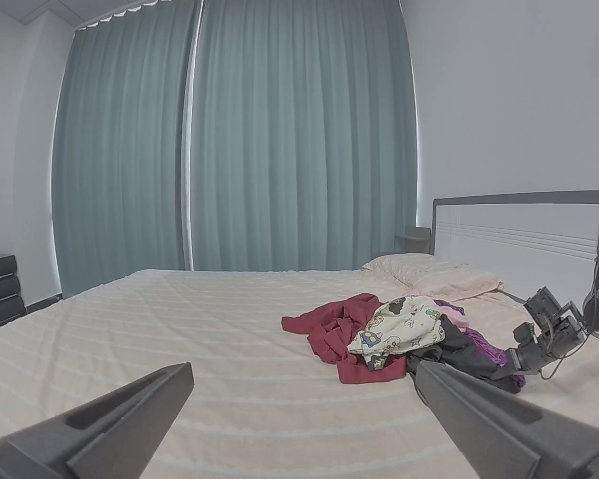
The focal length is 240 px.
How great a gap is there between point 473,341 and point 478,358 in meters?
0.055

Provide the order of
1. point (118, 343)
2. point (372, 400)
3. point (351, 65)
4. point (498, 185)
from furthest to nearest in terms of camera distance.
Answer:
1. point (351, 65)
2. point (498, 185)
3. point (118, 343)
4. point (372, 400)

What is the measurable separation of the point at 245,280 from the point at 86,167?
1933 millimetres

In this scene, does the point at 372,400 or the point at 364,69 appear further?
the point at 364,69

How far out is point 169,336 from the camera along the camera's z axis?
0.672 m

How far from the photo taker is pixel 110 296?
0.973 meters

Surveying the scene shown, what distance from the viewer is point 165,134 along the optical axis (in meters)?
1.753

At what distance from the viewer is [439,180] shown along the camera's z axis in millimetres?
1477

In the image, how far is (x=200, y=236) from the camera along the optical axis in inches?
72.79

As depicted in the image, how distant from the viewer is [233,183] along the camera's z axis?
1.807m

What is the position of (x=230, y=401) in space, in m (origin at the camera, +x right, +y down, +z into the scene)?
(-0.137, 0.321, 0.422)

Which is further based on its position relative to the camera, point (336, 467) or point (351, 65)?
point (351, 65)

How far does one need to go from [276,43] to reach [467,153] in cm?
167.0

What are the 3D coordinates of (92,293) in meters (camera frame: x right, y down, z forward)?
(-1.055, 0.266, 1.006)

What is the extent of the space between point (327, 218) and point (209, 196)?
0.923 m

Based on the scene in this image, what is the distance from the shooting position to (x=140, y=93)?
1709mm

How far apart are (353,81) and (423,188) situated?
3.305 feet

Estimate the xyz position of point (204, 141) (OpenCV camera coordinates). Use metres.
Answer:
(-0.737, -0.765, 1.767)

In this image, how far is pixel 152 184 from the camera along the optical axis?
5.906ft

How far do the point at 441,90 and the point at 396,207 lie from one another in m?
0.929

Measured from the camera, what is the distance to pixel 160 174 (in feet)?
5.872

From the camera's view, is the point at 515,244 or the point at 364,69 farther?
the point at 364,69

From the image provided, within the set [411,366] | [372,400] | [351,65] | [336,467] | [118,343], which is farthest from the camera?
[351,65]
